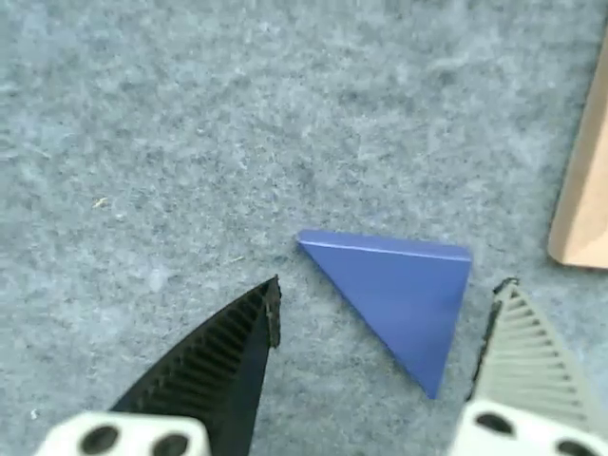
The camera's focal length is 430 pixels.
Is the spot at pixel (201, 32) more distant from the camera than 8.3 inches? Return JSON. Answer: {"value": false}
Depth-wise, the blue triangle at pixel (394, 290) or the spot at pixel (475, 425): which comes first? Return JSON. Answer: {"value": "spot at pixel (475, 425)"}
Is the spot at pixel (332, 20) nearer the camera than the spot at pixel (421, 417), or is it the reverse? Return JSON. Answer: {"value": "spot at pixel (332, 20)"}
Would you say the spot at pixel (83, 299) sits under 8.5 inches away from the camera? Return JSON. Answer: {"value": true}
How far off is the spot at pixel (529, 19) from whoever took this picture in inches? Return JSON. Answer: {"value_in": 3.9}
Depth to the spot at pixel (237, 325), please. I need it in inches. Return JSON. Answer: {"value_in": 4.2}
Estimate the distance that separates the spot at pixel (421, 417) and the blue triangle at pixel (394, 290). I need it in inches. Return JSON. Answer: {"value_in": 2.1}
